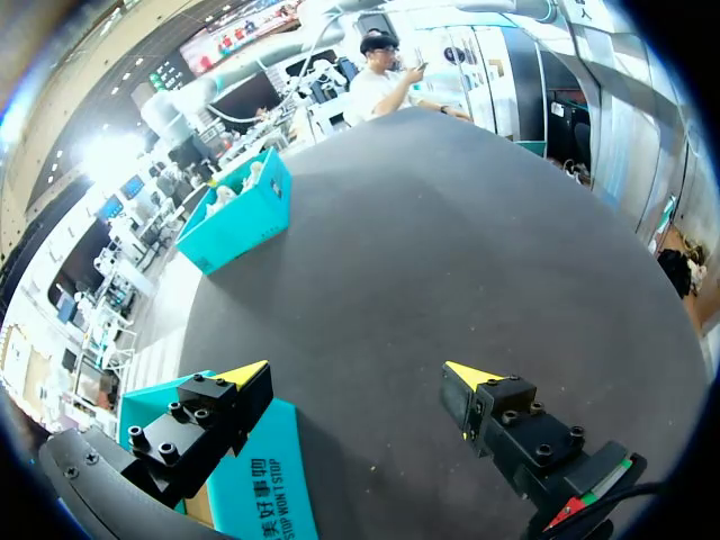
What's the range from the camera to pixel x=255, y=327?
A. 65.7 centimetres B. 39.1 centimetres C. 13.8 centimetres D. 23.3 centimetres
B. 39.1 centimetres

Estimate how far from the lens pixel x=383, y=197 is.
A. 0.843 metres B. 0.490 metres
B. 0.490 metres

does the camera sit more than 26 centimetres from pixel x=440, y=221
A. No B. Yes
B. Yes

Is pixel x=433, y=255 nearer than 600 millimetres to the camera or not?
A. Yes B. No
A. Yes

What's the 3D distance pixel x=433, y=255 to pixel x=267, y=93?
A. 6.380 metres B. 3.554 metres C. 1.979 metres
A. 6.380 metres

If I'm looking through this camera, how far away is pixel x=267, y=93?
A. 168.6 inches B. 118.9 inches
A. 168.6 inches

